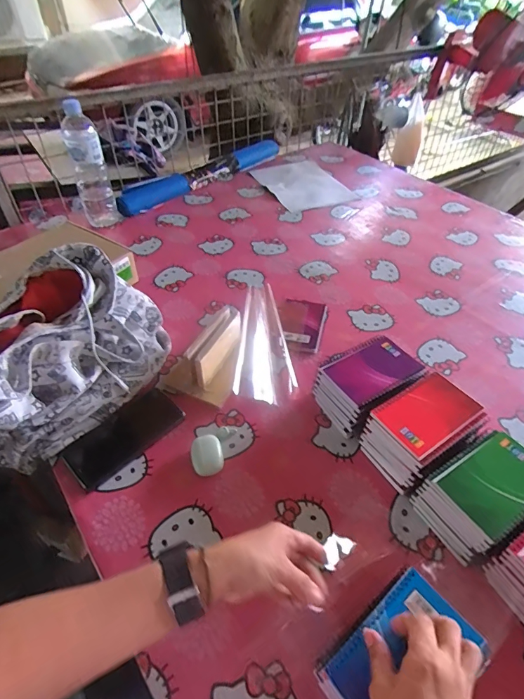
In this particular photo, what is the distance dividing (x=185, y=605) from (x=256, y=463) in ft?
0.78

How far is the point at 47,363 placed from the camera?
0.54 m

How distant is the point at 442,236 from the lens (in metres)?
1.00

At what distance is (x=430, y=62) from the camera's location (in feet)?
5.20

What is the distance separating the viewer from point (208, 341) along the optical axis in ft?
2.03

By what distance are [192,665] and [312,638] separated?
0.405 ft

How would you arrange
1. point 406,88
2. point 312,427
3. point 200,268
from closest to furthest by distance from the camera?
point 312,427 → point 200,268 → point 406,88

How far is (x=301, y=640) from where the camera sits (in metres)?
0.41

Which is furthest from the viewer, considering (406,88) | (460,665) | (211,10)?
(211,10)

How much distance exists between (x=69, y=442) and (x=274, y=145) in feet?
3.79

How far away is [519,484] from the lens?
463mm

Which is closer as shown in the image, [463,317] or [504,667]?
[504,667]

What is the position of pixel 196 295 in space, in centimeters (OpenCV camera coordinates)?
(-13.4, -11.1, 82.2)

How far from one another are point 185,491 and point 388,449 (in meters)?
0.27

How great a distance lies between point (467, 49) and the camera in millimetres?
1558

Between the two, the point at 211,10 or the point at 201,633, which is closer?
the point at 201,633

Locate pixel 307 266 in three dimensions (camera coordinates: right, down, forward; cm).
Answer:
(10.0, -18.4, 88.8)

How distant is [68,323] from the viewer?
585 mm

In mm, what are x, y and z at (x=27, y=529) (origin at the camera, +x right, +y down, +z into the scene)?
(-795, 609, 1365)

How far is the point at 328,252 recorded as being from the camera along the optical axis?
94.4 cm

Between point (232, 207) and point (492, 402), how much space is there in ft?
2.54

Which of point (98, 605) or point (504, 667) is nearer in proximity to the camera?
point (98, 605)

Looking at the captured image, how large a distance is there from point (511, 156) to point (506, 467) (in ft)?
8.20
